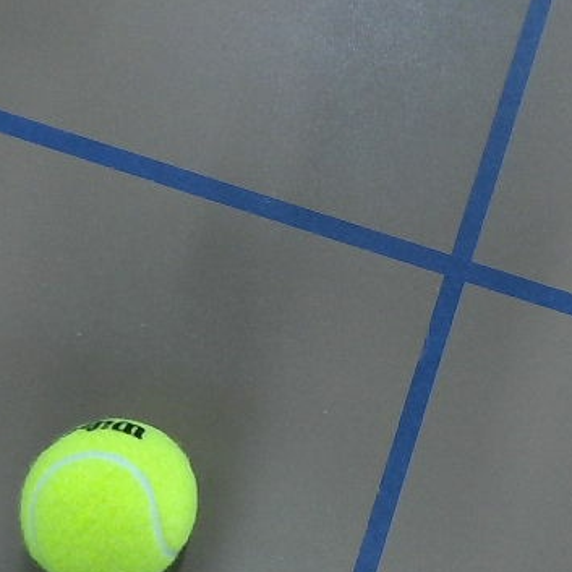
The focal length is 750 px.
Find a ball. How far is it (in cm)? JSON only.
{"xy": [107, 499], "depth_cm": 27.9}
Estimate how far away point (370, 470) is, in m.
0.344
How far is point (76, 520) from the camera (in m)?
0.279
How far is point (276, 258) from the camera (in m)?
0.351
